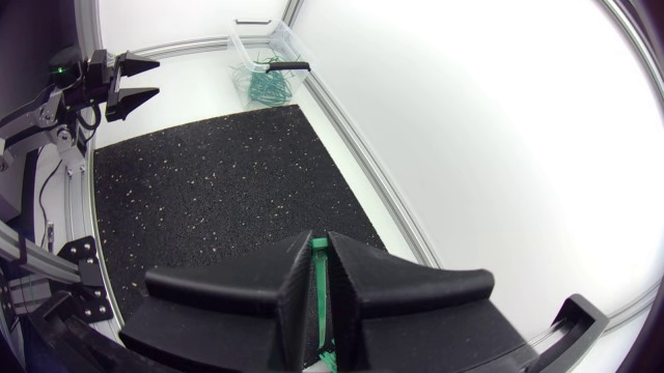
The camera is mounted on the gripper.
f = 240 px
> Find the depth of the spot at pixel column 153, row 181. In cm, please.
It's 40.2 cm away.
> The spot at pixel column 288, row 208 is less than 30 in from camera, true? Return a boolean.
True
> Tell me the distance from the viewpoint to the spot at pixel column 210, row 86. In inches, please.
That's 23.9 in.
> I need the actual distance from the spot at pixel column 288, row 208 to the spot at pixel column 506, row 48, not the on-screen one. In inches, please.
Estimated: 22.4 in.
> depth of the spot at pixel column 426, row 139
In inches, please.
It's 20.6 in away.
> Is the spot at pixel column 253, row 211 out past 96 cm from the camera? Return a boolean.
False
